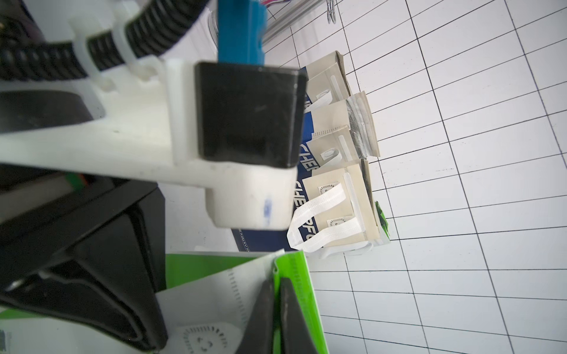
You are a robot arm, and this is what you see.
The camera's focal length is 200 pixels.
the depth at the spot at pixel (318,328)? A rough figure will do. That's 6 centimeters.
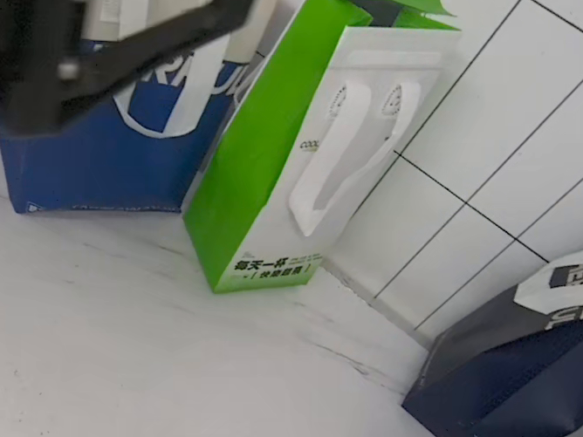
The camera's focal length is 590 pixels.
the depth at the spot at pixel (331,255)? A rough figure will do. That's 76 centimeters.
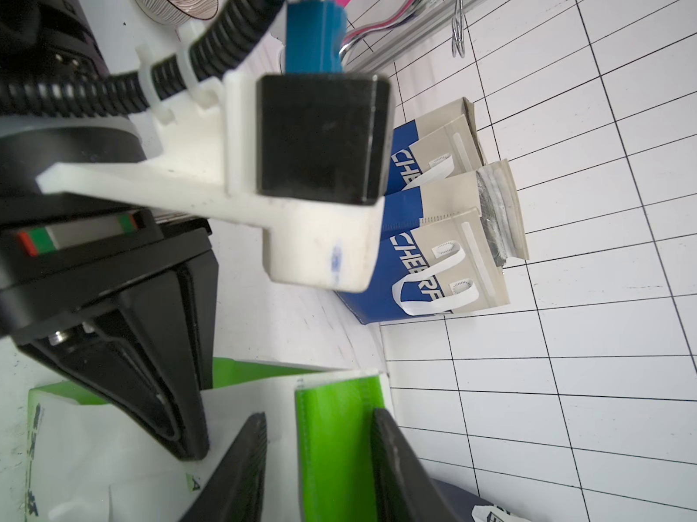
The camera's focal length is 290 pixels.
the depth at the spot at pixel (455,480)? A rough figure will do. That's 62 centimeters.
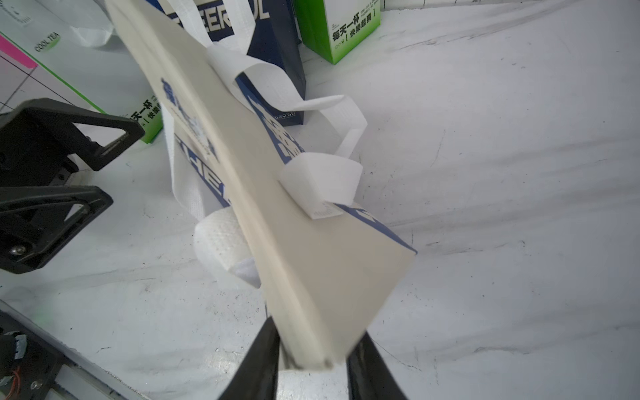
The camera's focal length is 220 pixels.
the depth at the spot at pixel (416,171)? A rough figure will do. That's 32 centimeters.
